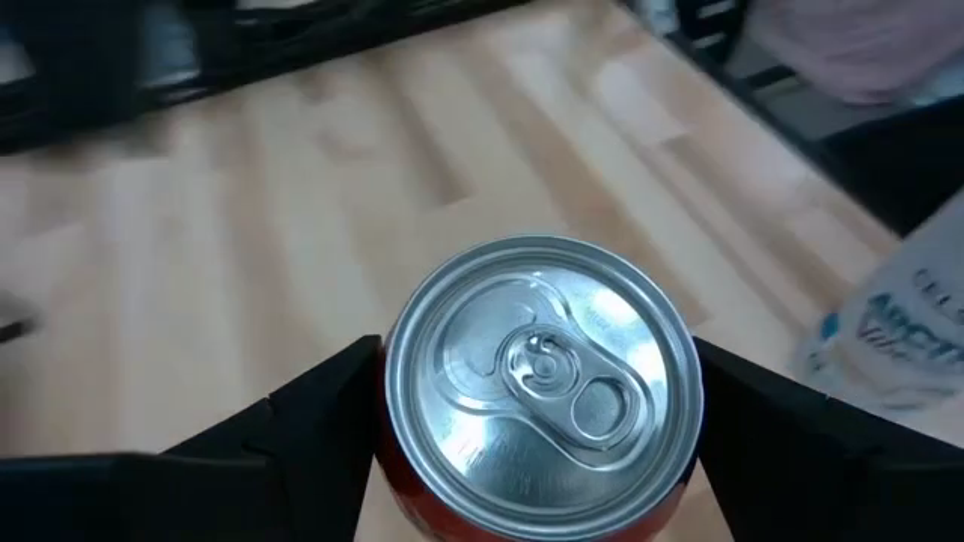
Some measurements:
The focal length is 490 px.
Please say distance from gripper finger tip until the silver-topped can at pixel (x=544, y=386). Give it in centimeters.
Roughly 2.4 centimeters.

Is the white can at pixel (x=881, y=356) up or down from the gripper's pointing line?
The gripper should go down.

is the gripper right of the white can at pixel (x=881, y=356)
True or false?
false

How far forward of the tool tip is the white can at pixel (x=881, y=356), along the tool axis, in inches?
3.2 inches from the fingertips.

